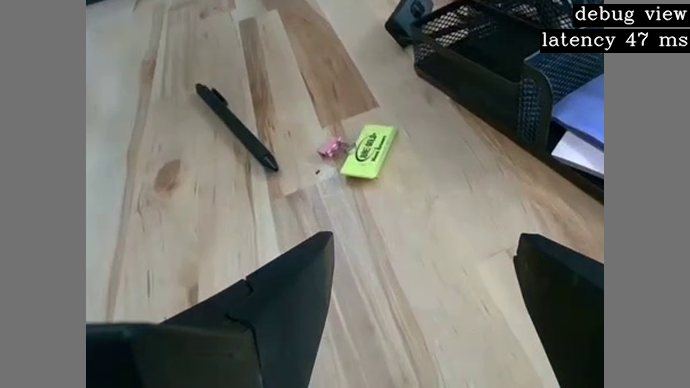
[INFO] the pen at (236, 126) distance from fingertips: 216 millimeters
